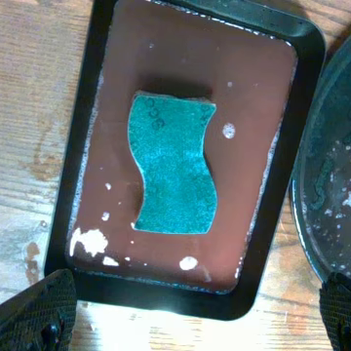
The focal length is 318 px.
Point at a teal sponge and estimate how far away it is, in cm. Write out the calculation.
Location: (173, 160)
Edges: (171, 95), (173, 233)
Size in the image = sqrt((173 - 171)**2 + (233 - 95)**2) = 138 px
True size ~ 11.7 cm
Depth = focal length * true size / size in the image = 318 * 11.7 / 138 = 27.0 cm
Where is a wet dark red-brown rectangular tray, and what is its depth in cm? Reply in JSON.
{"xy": [264, 98], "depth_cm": 29.8}
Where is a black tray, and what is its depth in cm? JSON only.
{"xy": [306, 61], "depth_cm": 29.0}
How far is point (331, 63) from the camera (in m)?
0.29
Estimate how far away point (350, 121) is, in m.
0.31
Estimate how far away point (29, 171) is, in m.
0.28
